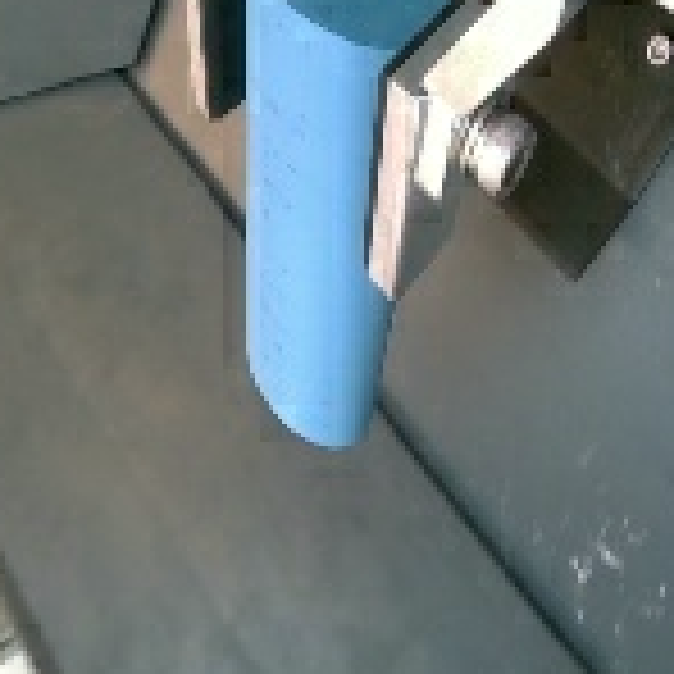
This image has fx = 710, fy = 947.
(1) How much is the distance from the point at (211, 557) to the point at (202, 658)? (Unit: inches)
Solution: ~1.5 inches
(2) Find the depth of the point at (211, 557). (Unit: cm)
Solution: ~38.3 centimetres
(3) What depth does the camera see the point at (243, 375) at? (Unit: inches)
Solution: ~16.3 inches
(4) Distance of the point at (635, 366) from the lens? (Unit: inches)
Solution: ~13.4 inches
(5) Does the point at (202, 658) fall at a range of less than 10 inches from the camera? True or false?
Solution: False
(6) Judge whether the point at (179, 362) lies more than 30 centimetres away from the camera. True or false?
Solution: True
